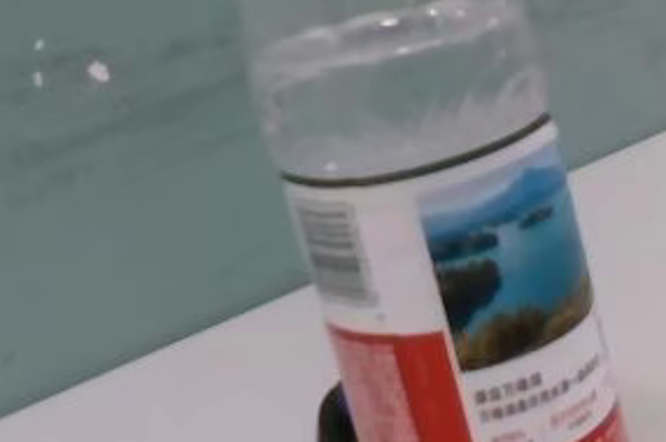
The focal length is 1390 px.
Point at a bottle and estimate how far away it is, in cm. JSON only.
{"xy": [397, 73], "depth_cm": 28.7}
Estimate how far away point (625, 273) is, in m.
0.554
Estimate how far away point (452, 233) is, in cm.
29.3
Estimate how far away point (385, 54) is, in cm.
28.8
